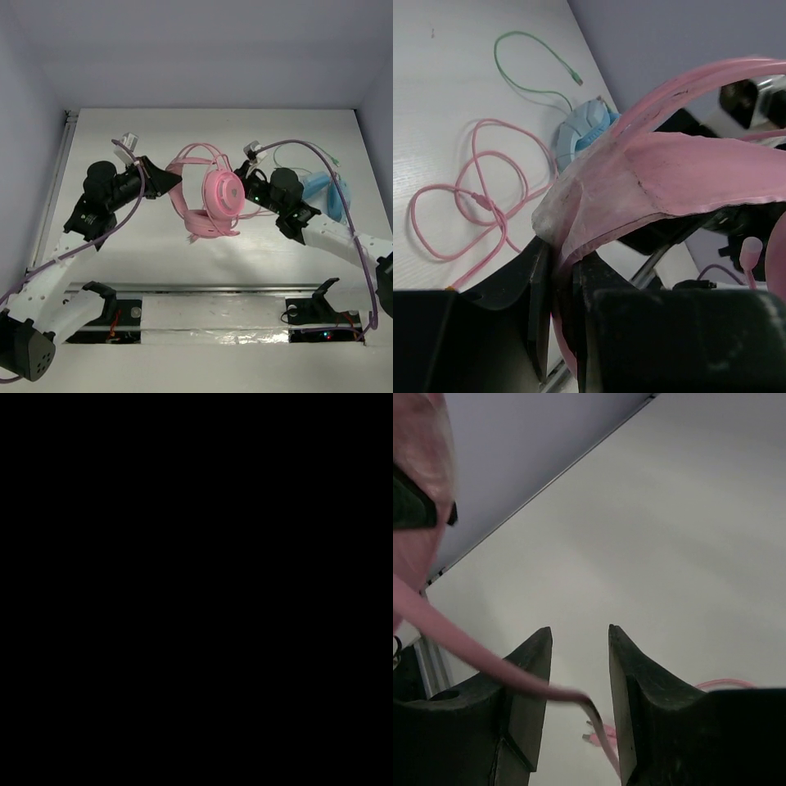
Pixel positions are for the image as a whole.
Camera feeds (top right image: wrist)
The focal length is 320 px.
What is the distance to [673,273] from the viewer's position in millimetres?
766

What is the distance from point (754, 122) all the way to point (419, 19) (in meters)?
0.466

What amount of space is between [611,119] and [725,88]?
37.2 centimetres

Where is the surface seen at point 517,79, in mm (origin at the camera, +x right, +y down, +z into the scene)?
(-130, -208, 568)

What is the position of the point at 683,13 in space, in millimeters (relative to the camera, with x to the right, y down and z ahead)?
(204, -396, 702)

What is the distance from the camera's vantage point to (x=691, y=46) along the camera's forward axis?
71.5 centimetres

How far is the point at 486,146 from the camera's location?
468mm

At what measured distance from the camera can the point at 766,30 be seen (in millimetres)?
638

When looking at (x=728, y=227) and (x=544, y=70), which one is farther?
(x=544, y=70)

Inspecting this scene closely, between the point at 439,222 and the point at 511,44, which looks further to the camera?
the point at 511,44

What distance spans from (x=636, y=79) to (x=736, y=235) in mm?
570

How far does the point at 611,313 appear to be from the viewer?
3.3cm

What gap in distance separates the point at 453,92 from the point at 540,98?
0.603 feet

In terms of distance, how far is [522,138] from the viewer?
531mm

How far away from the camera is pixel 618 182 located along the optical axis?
0.348ft

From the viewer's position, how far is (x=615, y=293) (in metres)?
0.035

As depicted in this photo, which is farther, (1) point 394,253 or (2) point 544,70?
(2) point 544,70
